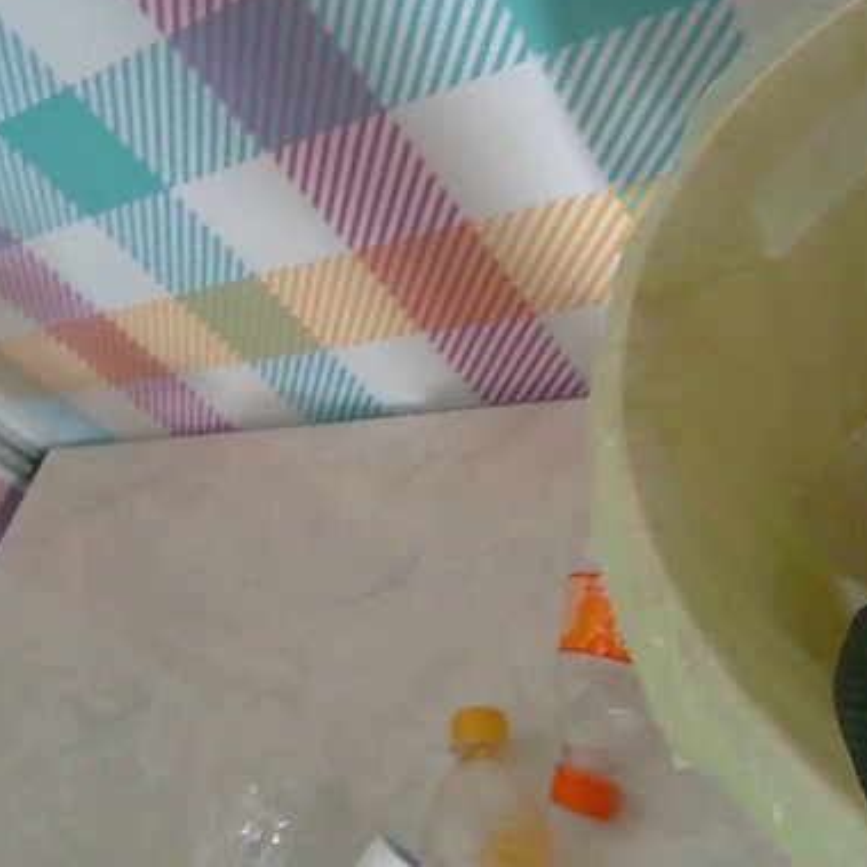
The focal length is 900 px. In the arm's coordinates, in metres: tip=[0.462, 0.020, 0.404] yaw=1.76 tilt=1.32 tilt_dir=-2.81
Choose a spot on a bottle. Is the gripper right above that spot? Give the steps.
Bottle: at (483, 822)
Where the gripper would land: below the image
Error right in the image ≈ -0.151 m
Error up in the image ≈ 0.106 m
Image right, in the arm's axes = (cos(yaw), sin(yaw)) = (cos(1.76), sin(1.76)) = (-0.188, 0.982)
Image up, in the arm's axes = (-sin(yaw), cos(yaw)) = (-0.982, -0.188)
Move = error right × image right + error up × image up = -0.151 × (-0.188, 0.982) + 0.106 × (-0.982, -0.188) = (-0.076, -0.168) m
New position = tip + move = (0.462, 0.020) + (-0.076, -0.168) = (0.386, -0.148) m
Length of the move = √((-0.076)² + (-0.168)²) = 0.184 m
Lined up (within 0.02 m)? 0.184 ≥ 0.02, so no
